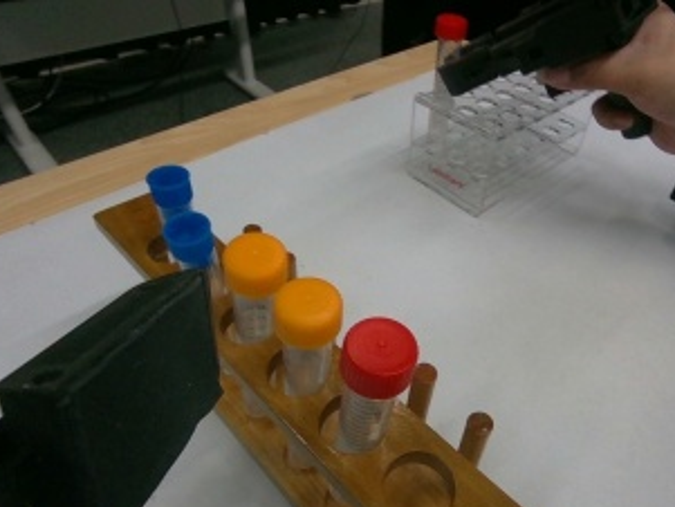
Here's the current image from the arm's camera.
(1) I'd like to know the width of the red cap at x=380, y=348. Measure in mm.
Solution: 20 mm.
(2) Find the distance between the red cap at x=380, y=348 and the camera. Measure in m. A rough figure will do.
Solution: 0.13 m.
